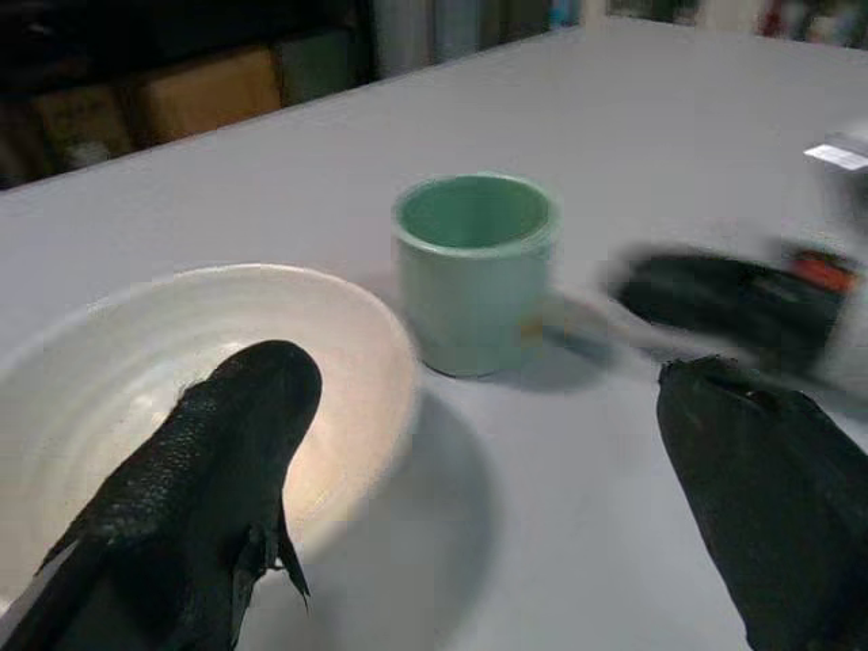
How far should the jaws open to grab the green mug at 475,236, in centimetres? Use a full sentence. The width across the green mug at 475,236 works out to 6.9 centimetres.
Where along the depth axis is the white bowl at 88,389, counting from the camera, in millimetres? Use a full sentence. The white bowl at 88,389 appears at a camera distance of 226 millimetres.
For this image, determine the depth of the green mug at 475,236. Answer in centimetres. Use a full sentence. The distance between the lens and the green mug at 475,236 is 30.5 centimetres.
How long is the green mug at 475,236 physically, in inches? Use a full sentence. The estimate for the length of the green mug at 475,236 is 4.0 inches.
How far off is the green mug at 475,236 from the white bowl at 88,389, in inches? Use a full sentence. The distance of the white bowl at 88,389 from the green mug at 475,236 is about 7.7 inches.
